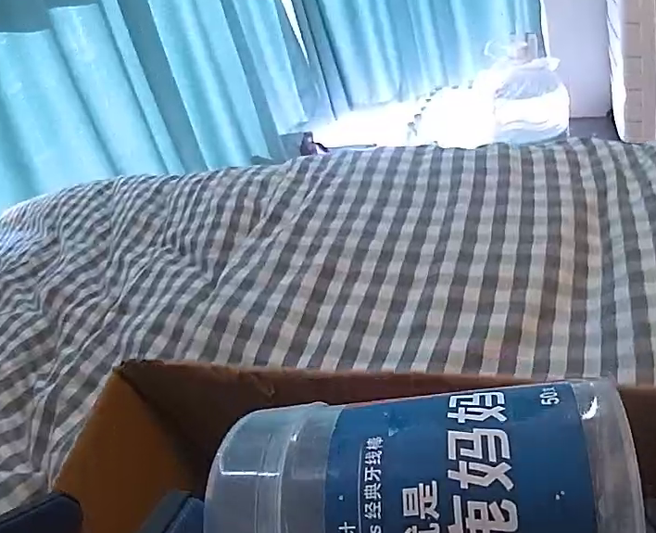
Depth comparison of pixel 334,46 and pixel 78,488: the farther is pixel 334,46.
Depth comparison of pixel 615,66 and pixel 53,285: the farther is pixel 615,66.
Depth comparison of pixel 107,158 and pixel 413,14: the farther is pixel 413,14.
Seen from the camera, pixel 333,496 lies at a depth of 0.10 m.
The distance of pixel 53,285 from pixel 78,488 is about 0.35 m.
